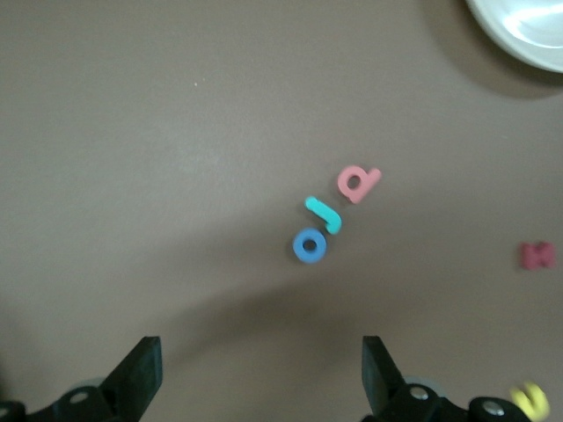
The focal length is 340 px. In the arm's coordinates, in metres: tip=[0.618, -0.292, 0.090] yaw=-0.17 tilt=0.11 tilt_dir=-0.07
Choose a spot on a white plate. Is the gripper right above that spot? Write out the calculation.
White plate: pixel (526, 26)
Spot straight below the gripper: (257, 286)
Gap right in the picture ≈ 0.223 m
Gap up in the picture ≈ 0.203 m
Picture right, in the arm's axes = (cos(yaw), sin(yaw)) = (cos(-0.17), sin(-0.17)) = (0.986, -0.169)
Picture up, in the arm's axes = (-sin(yaw), cos(yaw)) = (0.169, 0.986)
Move = gap right × picture right + gap up × picture up = 0.223 × (0.986, -0.169) + 0.203 × (0.169, 0.986) = (0.254, 0.162) m
Goal = tip + move = (0.618, -0.292) + (0.254, 0.162) = (0.872, -0.130) m
Length of the move = √(0.254² + 0.162²) = 0.301 m
Lined up (within 0.02 m)? 0.301 ≥ 0.02, so no
